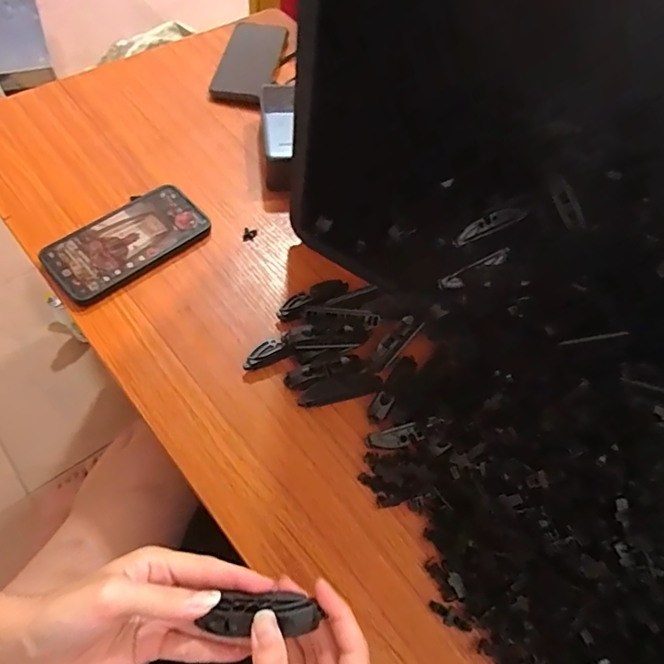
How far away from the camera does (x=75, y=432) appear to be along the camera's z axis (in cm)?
104.5

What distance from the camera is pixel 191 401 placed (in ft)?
1.493

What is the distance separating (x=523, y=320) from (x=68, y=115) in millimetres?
584

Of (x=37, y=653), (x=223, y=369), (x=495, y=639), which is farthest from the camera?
(x=223, y=369)

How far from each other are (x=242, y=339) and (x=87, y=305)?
0.155 meters

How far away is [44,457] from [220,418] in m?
0.762

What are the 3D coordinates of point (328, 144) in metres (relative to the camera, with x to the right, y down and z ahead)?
(-0.003, -0.171, 0.449)

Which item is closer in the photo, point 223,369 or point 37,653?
point 37,653

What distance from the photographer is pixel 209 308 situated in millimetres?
512

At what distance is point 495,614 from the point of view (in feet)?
1.254

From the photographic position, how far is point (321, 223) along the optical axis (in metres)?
0.537

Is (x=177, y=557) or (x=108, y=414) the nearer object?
(x=177, y=557)

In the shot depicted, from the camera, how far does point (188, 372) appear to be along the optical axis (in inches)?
18.68

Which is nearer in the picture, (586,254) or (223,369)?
(223,369)

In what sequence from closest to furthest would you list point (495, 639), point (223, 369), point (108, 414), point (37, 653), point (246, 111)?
1. point (37, 653)
2. point (495, 639)
3. point (223, 369)
4. point (246, 111)
5. point (108, 414)

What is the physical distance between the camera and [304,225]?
1.749 feet

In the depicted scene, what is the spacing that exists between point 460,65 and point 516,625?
481 mm

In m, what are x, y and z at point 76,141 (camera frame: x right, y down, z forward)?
(-0.306, -0.228, 0.599)

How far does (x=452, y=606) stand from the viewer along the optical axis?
1.270 ft

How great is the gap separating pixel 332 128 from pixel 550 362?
299mm

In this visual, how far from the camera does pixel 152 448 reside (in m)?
0.661

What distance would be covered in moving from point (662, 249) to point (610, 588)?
361mm

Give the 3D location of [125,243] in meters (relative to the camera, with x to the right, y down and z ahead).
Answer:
(-0.216, -0.093, 0.521)
